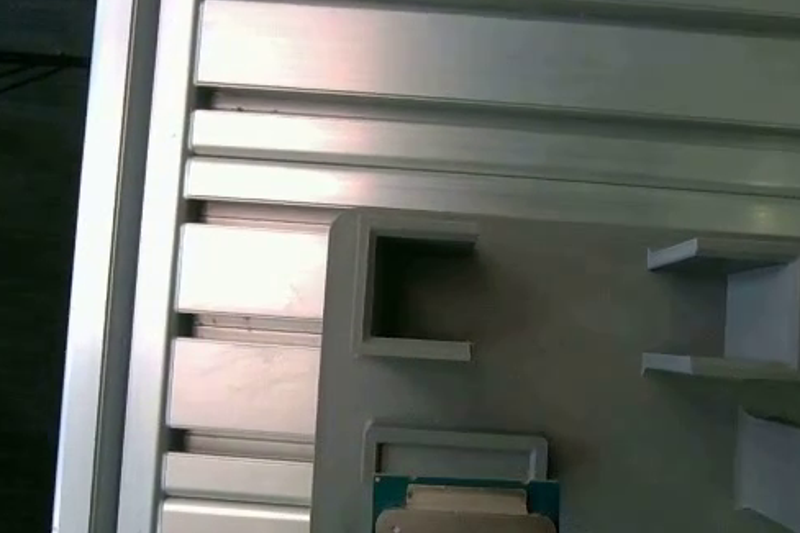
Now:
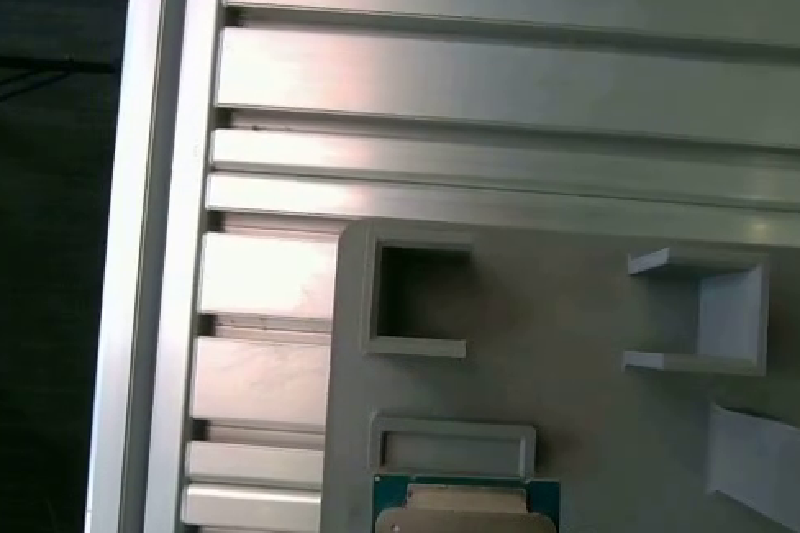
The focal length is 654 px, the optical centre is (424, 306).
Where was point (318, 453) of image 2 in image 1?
[307, 465]
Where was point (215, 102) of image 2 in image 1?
[195, 80]
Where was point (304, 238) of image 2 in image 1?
[291, 229]
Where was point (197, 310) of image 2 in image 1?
[175, 308]
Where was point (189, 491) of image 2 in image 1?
[165, 506]
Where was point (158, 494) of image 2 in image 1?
[131, 509]
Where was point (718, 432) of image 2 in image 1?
[748, 443]
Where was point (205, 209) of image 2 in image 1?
[184, 197]
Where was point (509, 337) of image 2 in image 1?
[516, 337]
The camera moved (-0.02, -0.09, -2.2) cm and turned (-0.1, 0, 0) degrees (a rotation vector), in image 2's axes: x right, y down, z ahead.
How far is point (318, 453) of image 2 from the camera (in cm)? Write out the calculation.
Same point in image 1: (307, 465)
Lens distortion: small
Without the rotation = (307, 465) rotated by (0.1, 0, 0) degrees = (307, 464)
Parallax in x = 307 - 318 = -11 px
Pixels from centre = 307 - 424 = -117 px
Depth = (focal length * move right - pixels from centre * move ahead) / parallax = (654 * (-0.02) - (-117) * (-2.2)) / (-11) = (-13.08 - 257.4) / (-11) = -270.48 / (-11) = 24.6 cm
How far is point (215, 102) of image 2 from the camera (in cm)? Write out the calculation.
Same point in image 1: (195, 80)
Lens distortion: small
Without the rotation = (195, 80) rotated by (0.1, 0, 0) degrees = (195, 79)
Parallax in y = 79 - 102 = -23 px
Pixels from centre = 79 - 306 = -227 px
Depth = (focal length * move down - pixels from centre * move ahead) / parallax = (654 * (-0.09) - (-227) * (-2.2)) / (-23) = (-58.86 - 499.4) / (-23) = -558.26 / (-23) = 24.3 cm
